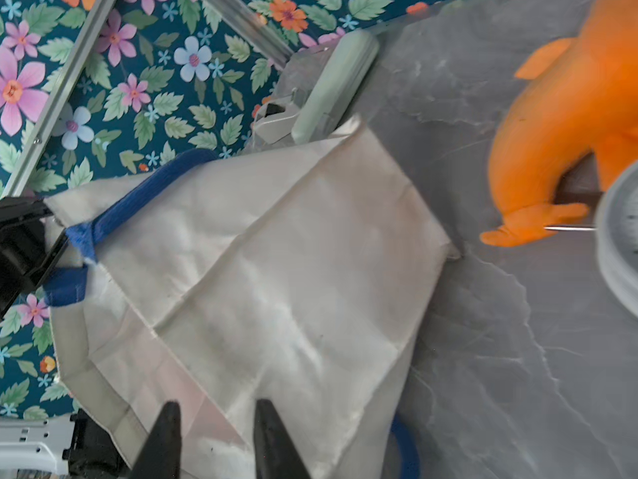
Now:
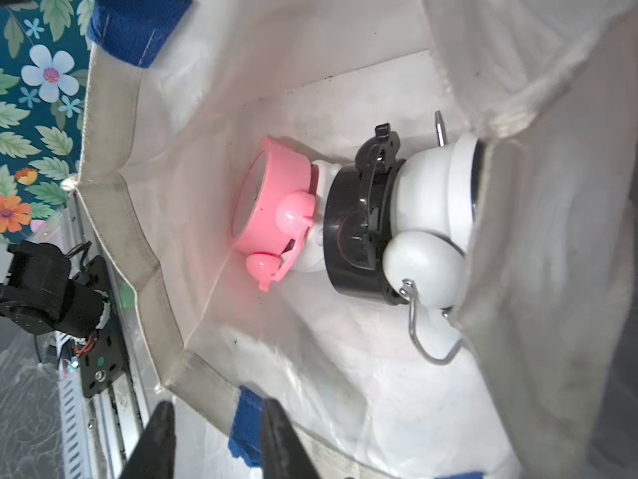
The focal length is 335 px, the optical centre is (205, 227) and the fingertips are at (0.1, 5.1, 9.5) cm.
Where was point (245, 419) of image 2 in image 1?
out of view
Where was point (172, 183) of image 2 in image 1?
[137, 345]
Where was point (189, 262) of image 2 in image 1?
[166, 392]
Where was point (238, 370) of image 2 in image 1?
[216, 473]
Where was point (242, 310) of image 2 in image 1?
[218, 420]
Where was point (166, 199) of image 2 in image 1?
[132, 357]
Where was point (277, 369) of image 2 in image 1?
[247, 464]
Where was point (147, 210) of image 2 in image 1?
[115, 372]
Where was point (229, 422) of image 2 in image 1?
out of view
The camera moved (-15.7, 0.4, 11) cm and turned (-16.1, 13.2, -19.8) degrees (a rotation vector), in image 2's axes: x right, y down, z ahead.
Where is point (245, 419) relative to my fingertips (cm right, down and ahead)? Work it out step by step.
Same point in image 1: out of view, so can't triangulate
Depth: about 23.8 cm
Right of the camera: about 2.8 cm
Down from the camera: about 12.8 cm
From the fingertips = (right, down, depth) - fingertips = (2.8, 12.8, 23.8) - (0.1, 5.1, 9.5) = (2.7, 7.7, 14.3) cm
Is that point where the fingertips would close? no
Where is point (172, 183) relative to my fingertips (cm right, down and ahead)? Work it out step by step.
Same point in image 1: (137, 345)
Lens distortion: small
With the camera's turn undone = (137, 345) rotated by (16.1, -13.2, 19.8) degrees = (35, 209)
Disparity in x = 35 - 172 = -137 px
Pixels from centre = 35 - 205 = -170 px
Depth = (focal length * move right - pixels from centre * move ahead) / disparity = (335 * (-15.7) - (-170) * 11) / (-137) = (-5259.5 - (-1870)) / (-137) = -3389.5 / (-137) = 24.7 cm
Right of the camera: about -2.4 cm
Down from the camera: about -3.0 cm
From the fingertips = (right, down, depth) - fingertips = (-2.4, -3.0, 24.7) - (0.1, 5.1, 9.5) = (-2.5, -8.1, 15.2) cm
Is that point where the fingertips would close? no
